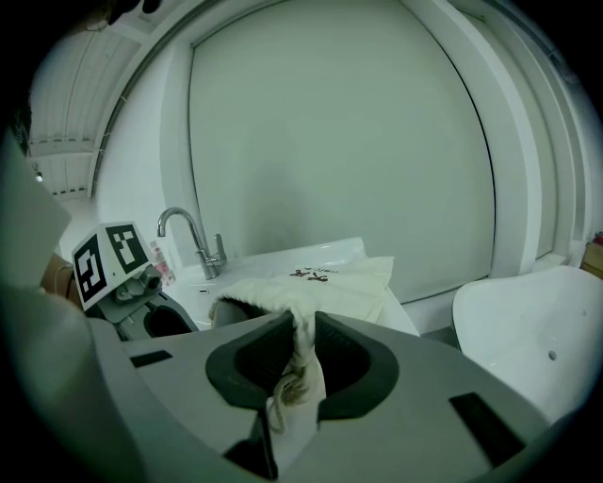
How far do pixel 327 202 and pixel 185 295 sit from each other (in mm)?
653

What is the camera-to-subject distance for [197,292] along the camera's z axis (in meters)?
0.42

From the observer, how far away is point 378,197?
1.546 feet

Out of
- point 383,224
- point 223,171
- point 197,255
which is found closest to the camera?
point 197,255

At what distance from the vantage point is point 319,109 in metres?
0.43

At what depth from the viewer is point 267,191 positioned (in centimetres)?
55.0

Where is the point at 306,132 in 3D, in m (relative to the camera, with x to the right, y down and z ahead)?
(0.015, -0.409, 0.463)

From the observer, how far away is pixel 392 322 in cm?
15.2

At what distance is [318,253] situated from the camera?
0.43 m

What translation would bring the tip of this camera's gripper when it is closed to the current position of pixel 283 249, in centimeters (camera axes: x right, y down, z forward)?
(-7.6, -1.6, 49.0)

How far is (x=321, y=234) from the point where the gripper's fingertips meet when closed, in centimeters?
45.5

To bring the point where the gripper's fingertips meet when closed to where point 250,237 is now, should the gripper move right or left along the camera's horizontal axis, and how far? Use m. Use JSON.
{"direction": "left", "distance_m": 0.229}

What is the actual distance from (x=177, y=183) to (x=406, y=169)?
3.404 ft

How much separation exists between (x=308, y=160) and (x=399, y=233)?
0.44m

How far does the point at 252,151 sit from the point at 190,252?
1.891 feet

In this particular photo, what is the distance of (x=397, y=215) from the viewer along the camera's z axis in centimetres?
47.1

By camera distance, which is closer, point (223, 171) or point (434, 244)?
point (434, 244)

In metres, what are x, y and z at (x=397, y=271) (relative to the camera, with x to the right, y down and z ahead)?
(0.389, 0.125, 0.519)

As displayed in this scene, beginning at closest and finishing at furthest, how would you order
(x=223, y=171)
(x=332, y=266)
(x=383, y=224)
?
(x=332, y=266) → (x=383, y=224) → (x=223, y=171)

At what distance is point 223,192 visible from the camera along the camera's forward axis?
0.59m

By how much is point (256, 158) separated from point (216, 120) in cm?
35.3

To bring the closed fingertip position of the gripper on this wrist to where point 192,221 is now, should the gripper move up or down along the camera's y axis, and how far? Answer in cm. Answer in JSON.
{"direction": "up", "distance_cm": 11.8}

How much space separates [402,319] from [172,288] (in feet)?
2.58

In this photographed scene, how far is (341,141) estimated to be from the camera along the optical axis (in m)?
0.45

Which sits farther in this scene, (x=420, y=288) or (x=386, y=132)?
(x=420, y=288)

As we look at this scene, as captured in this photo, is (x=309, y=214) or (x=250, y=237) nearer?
(x=309, y=214)

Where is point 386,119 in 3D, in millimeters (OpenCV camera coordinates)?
(314, -454, 389)
